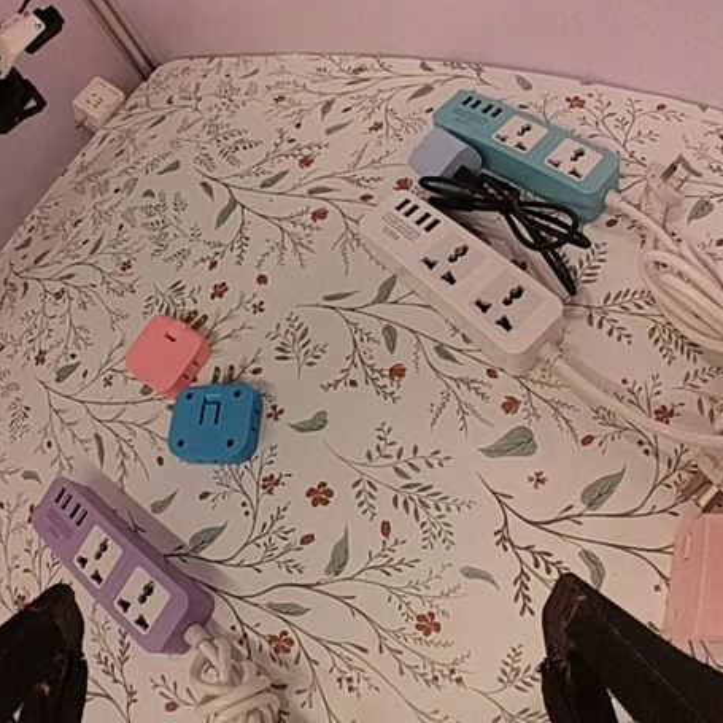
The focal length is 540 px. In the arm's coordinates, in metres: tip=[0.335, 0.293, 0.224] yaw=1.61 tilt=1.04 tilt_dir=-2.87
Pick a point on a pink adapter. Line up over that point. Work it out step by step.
Pink adapter: pixel (167, 356)
Going straight down, the gripper lands at: (453, 628)
Error right in the picture ~ -0.190 m
Error up in the picture ~ 0.206 m
Picture right, in the arm's axes = (cos(yaw), sin(yaw)) = (cos(1.61), sin(1.61)) = (-0.039, 0.999)
Picture up, in the arm's axes = (-sin(yaw), cos(yaw)) = (-0.999, -0.039)
Move = error right * picture right + error up * picture up = -0.190 * (-0.039, 0.999) + 0.206 * (-0.999, -0.039) = (-0.198, -0.198) m
Target = tip + move = (0.335, 0.293) + (-0.198, -0.198) = (0.137, 0.095) m
Length of the move = sqrt((-0.198)**2 + (-0.198)**2) = 0.280 m
Lined up before the move (within 0.02 m)? 0.280 >= 0.02, so no
